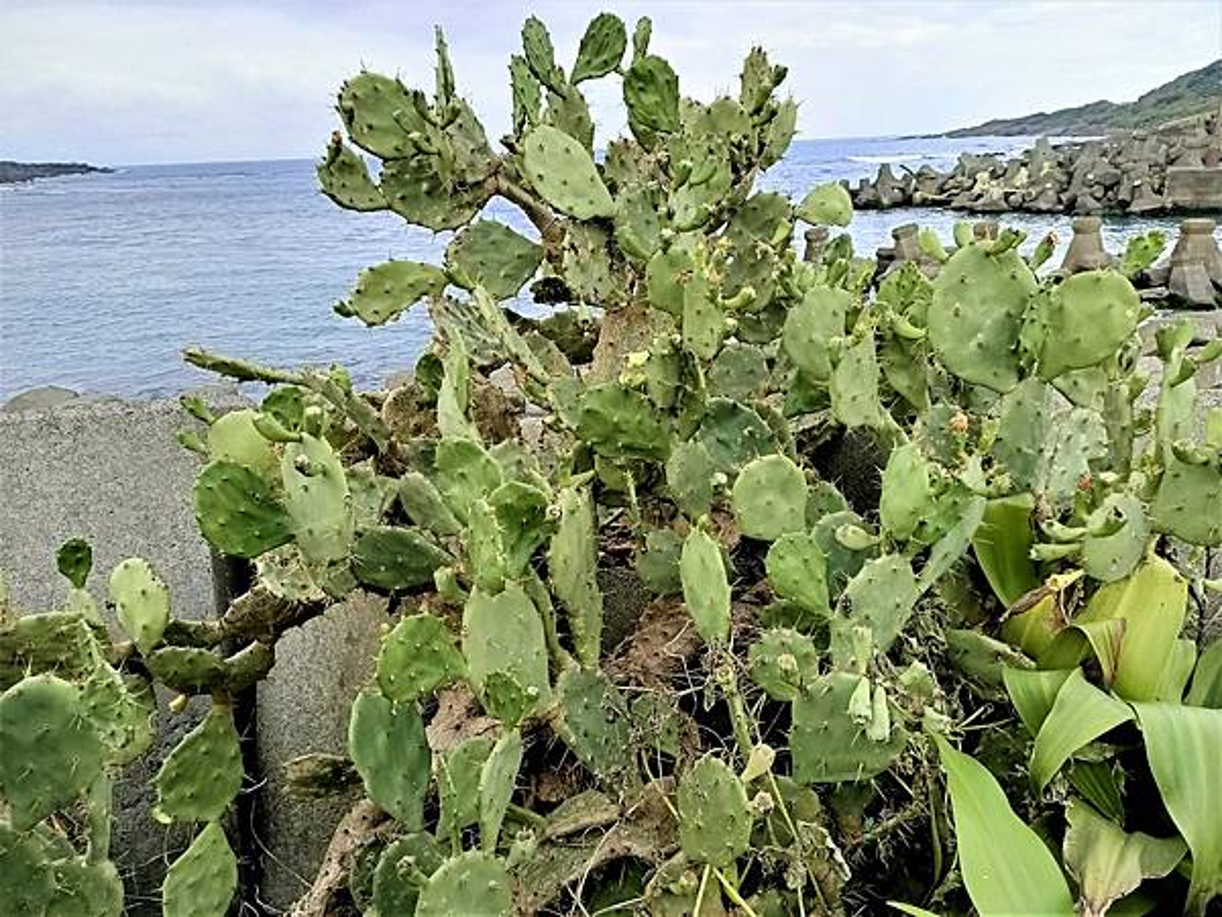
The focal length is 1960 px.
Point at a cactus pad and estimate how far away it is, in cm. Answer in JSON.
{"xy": [392, 754], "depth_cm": 273.4}
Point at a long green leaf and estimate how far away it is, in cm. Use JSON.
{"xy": [1072, 726], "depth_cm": 280.9}
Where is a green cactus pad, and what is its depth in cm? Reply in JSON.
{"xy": [577, 573], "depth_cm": 285.0}
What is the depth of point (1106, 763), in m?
2.940
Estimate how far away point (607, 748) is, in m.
2.840
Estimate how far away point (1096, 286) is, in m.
2.916
